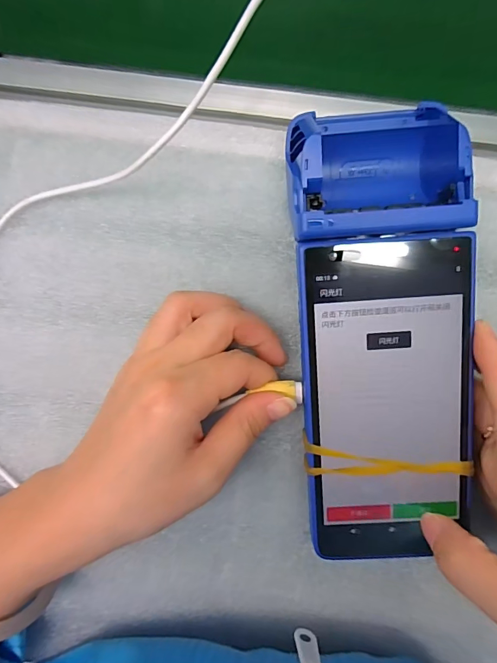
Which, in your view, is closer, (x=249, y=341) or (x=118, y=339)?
(x=249, y=341)

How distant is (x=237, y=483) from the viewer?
234mm

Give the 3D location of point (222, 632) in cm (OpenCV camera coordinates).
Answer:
(-1.5, 16.9, 23.3)

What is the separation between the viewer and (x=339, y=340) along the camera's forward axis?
19.8 centimetres

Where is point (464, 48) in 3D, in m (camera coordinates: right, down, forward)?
(0.621, -0.814, 1.191)

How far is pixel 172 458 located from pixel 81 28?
2.081 feet

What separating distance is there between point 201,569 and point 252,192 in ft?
0.701

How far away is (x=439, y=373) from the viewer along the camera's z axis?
200 mm

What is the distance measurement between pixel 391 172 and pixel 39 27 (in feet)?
1.704

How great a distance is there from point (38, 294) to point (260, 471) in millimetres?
162

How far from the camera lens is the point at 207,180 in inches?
9.17

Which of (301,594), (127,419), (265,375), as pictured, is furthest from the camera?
(301,594)

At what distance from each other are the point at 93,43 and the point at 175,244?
0.530 m

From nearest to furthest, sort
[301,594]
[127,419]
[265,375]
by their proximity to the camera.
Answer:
1. [127,419]
2. [265,375]
3. [301,594]

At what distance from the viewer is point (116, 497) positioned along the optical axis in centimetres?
17.6

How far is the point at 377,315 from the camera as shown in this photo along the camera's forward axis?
19.5cm

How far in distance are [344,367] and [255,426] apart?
0.051 meters

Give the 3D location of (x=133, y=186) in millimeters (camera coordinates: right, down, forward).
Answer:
(-65, -82, 234)

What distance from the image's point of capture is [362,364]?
200 mm

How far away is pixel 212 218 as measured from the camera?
23.4 cm

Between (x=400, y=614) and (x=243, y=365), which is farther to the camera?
(x=400, y=614)

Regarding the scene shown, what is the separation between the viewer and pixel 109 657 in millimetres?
201
